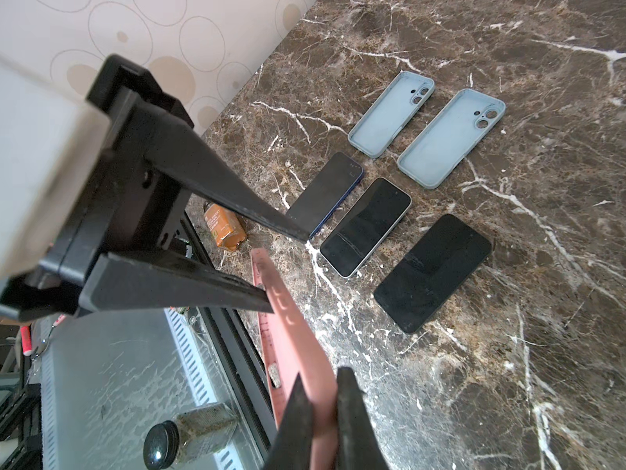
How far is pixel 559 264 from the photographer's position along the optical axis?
0.906 feet

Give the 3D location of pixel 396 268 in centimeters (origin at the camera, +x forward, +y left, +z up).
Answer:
(35.0, -11.3, -4.2)

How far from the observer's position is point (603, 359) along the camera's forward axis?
9.42 inches

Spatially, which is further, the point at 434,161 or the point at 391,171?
the point at 391,171

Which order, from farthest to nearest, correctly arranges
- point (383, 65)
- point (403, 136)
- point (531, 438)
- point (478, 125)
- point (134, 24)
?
point (134, 24), point (383, 65), point (403, 136), point (478, 125), point (531, 438)

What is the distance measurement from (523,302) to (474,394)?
0.358 feet

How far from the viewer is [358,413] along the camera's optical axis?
7.1 cm

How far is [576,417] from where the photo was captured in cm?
23.6

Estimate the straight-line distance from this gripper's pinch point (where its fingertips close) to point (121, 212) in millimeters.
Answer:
100

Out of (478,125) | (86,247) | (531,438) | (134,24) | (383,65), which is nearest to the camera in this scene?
(86,247)

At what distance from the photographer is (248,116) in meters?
0.621

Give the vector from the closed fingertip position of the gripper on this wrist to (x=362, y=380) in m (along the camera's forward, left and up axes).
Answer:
(0.236, -0.060, -0.123)

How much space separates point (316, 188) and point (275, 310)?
0.357 meters

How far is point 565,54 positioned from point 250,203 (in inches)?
19.18

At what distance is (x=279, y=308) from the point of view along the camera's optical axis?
116 millimetres

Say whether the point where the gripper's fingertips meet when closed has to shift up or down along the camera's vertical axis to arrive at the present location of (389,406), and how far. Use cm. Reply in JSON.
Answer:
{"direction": "down", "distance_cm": 14.1}

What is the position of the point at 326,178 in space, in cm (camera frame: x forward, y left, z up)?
(45.3, -2.6, 9.2)

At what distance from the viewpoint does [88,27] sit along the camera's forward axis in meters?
0.518

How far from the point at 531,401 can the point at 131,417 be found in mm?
603

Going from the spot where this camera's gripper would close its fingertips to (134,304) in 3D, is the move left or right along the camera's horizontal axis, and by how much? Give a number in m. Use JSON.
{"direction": "left", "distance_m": 0.075}

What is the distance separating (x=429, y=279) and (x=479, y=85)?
0.291 metres

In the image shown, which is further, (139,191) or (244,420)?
(244,420)

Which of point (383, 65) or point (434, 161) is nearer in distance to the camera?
point (434, 161)

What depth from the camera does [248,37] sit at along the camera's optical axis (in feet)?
2.210

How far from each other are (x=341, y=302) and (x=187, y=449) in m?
0.244

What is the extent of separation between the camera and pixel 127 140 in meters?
0.109

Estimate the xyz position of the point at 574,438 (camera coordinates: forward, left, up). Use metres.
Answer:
(0.233, -0.244, -0.177)
